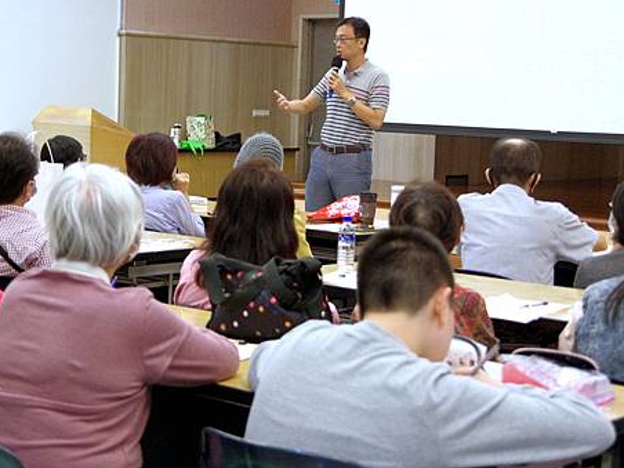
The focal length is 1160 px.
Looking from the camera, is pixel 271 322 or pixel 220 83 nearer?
pixel 271 322

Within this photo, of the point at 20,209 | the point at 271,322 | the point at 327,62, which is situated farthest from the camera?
the point at 327,62

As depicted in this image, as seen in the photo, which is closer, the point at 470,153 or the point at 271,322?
the point at 271,322

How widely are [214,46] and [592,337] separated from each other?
30.3 feet

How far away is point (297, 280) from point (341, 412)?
842 millimetres

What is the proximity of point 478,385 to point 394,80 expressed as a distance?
24.3 ft

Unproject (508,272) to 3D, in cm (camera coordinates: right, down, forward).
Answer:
(79, 16, 472)

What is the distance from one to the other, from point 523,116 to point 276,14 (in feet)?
15.1

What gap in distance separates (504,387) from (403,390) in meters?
0.22

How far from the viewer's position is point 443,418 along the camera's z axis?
1.90m

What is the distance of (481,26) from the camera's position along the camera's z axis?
8.67 metres

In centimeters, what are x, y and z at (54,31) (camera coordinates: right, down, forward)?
(-224, -177, 1004)

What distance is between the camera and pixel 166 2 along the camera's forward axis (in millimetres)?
11029

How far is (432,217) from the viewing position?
3277 mm

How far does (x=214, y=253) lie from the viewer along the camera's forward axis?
3292mm

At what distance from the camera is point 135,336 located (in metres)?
2.28

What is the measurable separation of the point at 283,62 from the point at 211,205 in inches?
234

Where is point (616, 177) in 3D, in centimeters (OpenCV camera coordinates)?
(353, -66, 1358)

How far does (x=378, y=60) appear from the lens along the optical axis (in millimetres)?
9223

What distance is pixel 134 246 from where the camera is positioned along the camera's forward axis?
2.46 m

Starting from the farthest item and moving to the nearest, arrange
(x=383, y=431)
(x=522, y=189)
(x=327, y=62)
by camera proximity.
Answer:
(x=327, y=62), (x=522, y=189), (x=383, y=431)

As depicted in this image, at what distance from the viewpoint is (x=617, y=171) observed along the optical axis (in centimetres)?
1367

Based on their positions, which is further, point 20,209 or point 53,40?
point 53,40
